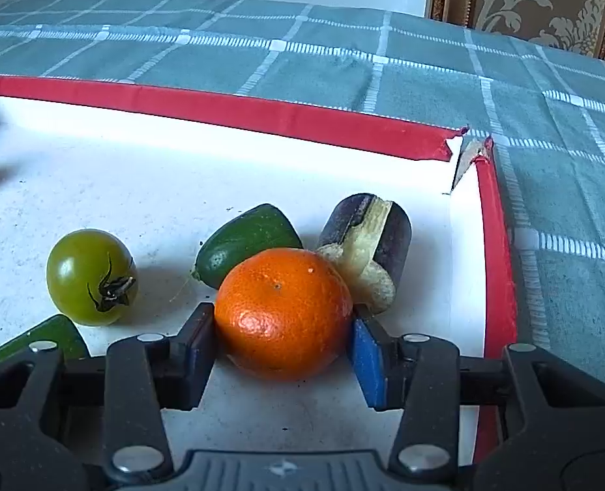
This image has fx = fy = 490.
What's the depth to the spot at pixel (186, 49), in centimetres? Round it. 39 cm
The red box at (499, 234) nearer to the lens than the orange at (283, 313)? no
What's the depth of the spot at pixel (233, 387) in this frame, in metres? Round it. 0.16 m
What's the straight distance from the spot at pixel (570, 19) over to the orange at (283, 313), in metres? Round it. 0.84 m
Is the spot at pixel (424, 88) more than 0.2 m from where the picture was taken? yes
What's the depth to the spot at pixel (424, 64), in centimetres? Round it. 39 cm
